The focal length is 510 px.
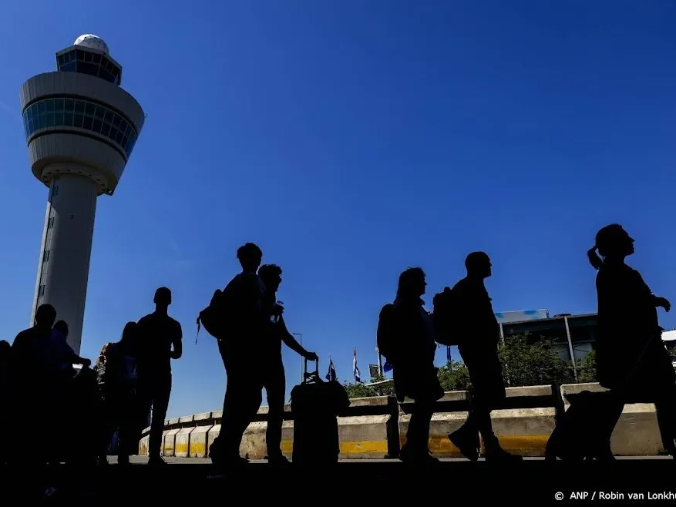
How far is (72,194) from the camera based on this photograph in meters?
43.7

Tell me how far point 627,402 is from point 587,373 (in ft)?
175

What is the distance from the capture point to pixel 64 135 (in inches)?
1735

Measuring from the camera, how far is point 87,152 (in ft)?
146

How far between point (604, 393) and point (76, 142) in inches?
1929

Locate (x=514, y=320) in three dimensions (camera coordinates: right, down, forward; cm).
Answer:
(2694, 1034, 7942)

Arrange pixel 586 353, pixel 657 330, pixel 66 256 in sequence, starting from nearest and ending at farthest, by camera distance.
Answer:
pixel 657 330 < pixel 66 256 < pixel 586 353

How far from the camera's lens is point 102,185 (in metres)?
47.4

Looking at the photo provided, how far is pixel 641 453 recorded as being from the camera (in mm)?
5910

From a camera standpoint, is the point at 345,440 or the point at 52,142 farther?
the point at 52,142

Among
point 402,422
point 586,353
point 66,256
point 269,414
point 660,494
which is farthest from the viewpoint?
point 586,353

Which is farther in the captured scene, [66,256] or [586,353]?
[586,353]

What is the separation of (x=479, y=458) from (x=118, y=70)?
185 feet

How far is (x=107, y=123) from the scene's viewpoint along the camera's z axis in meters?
46.8

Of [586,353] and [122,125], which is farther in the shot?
[586,353]

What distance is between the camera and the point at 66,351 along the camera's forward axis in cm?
453

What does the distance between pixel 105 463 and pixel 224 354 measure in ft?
7.84

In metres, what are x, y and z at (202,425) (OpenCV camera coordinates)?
(-3.24, 4.11, 12.03)

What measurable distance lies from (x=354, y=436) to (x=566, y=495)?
5.62 metres

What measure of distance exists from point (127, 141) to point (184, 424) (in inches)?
1683

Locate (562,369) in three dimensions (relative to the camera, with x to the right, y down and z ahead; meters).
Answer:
(21.07, 10.93, 49.06)

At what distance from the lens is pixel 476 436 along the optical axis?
4.27m

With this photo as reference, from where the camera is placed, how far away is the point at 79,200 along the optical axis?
4371 cm
